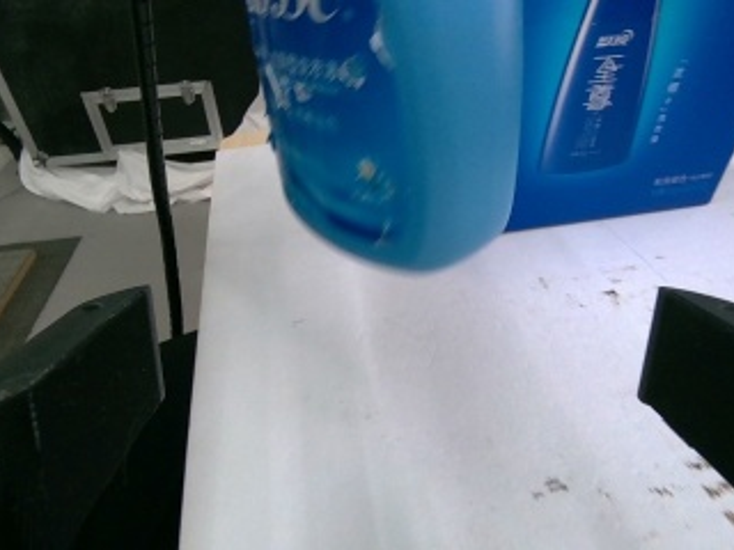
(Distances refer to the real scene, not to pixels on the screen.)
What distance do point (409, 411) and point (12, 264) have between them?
1635 mm

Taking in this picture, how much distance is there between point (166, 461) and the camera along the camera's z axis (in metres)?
0.245

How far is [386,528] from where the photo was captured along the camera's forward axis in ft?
0.685

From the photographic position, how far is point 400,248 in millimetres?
119

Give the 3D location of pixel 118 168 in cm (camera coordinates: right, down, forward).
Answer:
(-88.1, -37.8, 173.4)

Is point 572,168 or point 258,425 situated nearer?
point 258,425

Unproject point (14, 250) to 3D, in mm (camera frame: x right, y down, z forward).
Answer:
(-1107, -76, 1526)

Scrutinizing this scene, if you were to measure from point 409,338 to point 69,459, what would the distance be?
240mm

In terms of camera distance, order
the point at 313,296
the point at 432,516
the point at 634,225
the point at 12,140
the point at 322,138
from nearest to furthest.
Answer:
1. the point at 322,138
2. the point at 432,516
3. the point at 313,296
4. the point at 634,225
5. the point at 12,140

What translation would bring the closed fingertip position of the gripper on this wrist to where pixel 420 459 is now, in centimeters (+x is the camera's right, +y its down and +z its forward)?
(2.0, 8.0, 12.1)

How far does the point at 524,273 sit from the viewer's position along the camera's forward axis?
0.337m

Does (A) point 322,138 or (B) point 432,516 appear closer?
(A) point 322,138

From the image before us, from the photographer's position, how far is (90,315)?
7.7 centimetres

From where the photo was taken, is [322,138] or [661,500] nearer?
[322,138]

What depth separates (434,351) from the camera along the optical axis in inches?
11.23

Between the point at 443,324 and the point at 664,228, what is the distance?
19.6 centimetres

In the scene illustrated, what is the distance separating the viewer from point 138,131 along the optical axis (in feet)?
5.697

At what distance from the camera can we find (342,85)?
0.099m

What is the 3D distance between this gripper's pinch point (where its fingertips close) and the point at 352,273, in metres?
0.233

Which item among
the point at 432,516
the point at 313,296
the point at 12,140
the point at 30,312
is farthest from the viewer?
the point at 12,140

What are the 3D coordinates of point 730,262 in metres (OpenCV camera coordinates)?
(0.242, -0.008, 0.337)

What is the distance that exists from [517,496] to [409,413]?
6.2 centimetres

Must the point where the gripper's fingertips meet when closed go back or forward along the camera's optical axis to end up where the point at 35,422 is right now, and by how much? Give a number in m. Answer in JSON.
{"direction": "back", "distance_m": 0.054}

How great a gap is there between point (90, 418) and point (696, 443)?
0.097 metres

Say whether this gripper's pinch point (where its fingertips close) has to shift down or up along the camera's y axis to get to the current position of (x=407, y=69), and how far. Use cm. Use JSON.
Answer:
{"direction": "up", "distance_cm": 4.6}

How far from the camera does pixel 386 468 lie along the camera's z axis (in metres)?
0.230

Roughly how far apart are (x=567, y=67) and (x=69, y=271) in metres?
1.529
